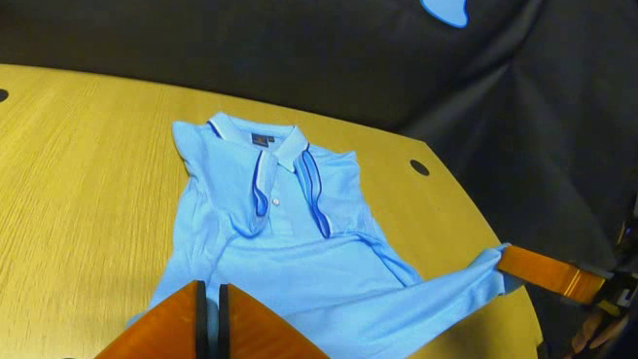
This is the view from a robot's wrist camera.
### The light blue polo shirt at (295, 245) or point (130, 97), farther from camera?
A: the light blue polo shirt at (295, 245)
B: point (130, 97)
B

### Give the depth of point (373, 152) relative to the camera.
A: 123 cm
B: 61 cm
B

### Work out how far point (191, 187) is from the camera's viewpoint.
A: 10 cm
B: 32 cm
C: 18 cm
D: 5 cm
B

